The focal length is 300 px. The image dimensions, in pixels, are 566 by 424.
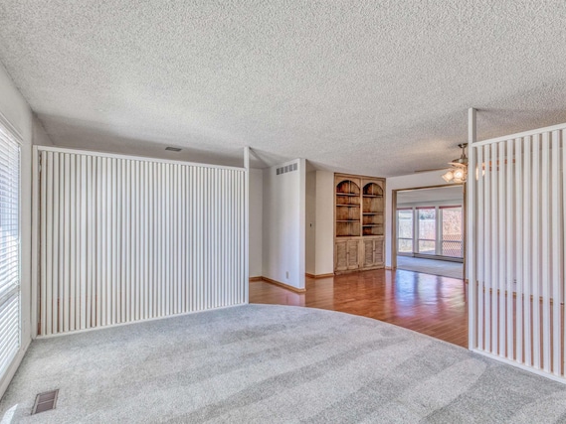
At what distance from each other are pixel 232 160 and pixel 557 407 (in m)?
5.32

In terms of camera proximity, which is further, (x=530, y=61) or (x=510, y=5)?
(x=530, y=61)

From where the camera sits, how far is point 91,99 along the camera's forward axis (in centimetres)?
289

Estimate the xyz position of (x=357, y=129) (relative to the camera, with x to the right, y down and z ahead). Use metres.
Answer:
(0.95, -1.05, 3.83)

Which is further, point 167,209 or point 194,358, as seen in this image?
point 167,209

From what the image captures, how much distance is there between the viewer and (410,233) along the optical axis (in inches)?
485

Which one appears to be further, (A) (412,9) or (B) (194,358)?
(B) (194,358)

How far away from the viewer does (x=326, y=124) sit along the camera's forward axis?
11.9ft

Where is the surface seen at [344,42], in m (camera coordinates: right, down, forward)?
(0.39, -1.09, 1.92)

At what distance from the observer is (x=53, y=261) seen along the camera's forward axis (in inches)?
136

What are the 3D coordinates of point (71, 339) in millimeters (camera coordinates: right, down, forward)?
(-2353, 1414, 3367)

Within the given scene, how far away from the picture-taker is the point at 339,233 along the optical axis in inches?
304

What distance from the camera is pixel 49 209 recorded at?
3452 millimetres

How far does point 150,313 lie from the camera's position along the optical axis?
13.3ft

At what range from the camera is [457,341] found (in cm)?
333

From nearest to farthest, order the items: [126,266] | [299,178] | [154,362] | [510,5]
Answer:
[510,5] → [154,362] → [126,266] → [299,178]

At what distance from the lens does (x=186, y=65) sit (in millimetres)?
2228

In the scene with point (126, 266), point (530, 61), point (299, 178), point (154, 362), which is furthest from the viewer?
point (299, 178)

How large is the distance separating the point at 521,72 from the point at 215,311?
170 inches

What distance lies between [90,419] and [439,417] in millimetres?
2346

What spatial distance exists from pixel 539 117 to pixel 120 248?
16.8 ft

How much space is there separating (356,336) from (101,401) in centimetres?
248

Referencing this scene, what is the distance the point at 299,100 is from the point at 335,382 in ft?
8.25
